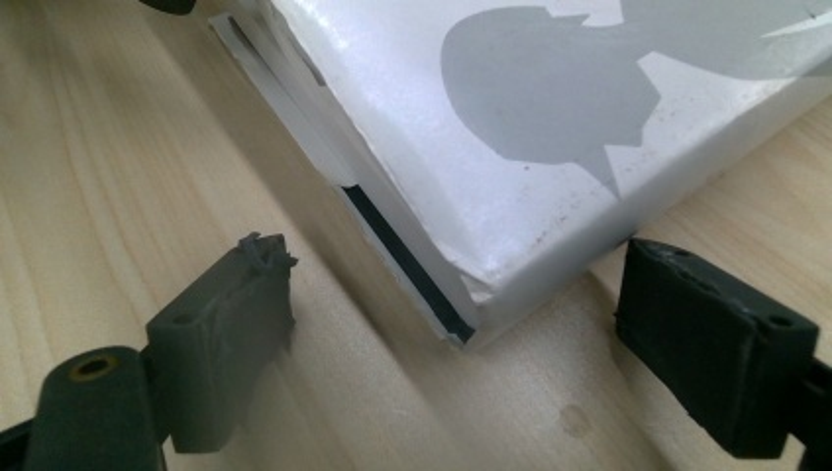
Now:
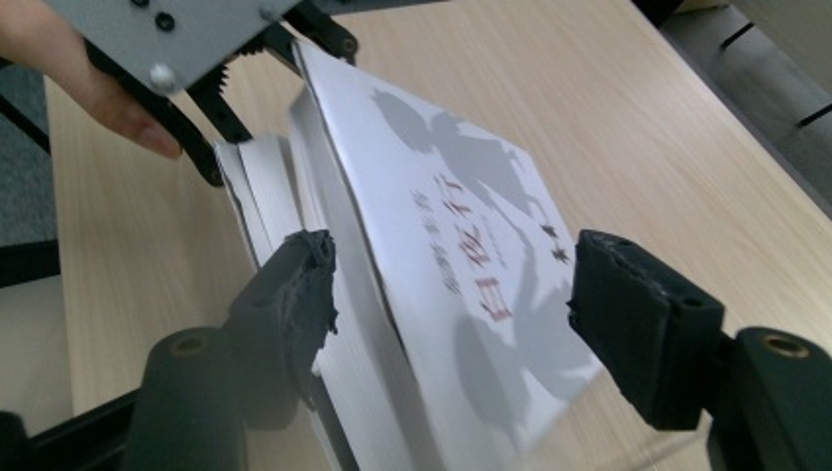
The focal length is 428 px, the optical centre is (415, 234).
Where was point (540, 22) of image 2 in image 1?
out of view
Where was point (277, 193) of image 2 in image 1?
moved
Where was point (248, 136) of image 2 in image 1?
moved
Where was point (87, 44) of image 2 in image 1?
out of view
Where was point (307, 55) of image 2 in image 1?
moved
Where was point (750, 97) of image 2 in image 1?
out of view
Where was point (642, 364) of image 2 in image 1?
on the gripper
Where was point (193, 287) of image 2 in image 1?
[29, 105]
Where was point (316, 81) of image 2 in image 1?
moved
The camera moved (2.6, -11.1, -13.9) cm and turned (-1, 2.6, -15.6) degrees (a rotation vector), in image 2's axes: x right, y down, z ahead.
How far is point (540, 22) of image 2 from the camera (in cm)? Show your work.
In image 1: out of view, so can't triangulate
Depth by eye ~ 44.6 cm
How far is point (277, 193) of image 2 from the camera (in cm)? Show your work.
In image 1: it moved, so can't triangulate
Depth by eye ~ 17.8 cm
